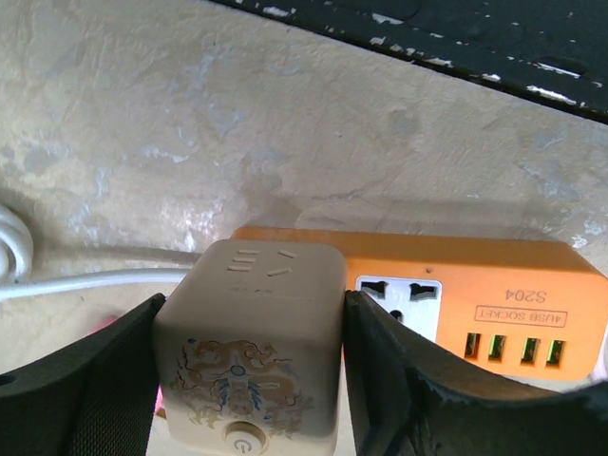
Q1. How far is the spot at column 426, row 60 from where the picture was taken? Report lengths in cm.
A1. The estimated depth of the spot at column 426, row 60 from the camera is 16.6 cm.

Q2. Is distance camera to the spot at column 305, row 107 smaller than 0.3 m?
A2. yes

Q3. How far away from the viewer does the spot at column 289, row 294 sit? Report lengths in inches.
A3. Relative to the camera, the spot at column 289, row 294 sits at a depth of 4.5 in.

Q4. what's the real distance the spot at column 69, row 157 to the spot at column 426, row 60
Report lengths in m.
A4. A straight line from the spot at column 69, row 157 to the spot at column 426, row 60 would be 0.176 m long.

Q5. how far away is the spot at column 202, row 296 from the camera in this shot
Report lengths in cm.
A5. The camera sees the spot at column 202, row 296 at a depth of 11.2 cm.

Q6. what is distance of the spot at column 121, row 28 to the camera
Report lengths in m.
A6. Along the camera's viewing axis, the spot at column 121, row 28 is 0.179 m out.

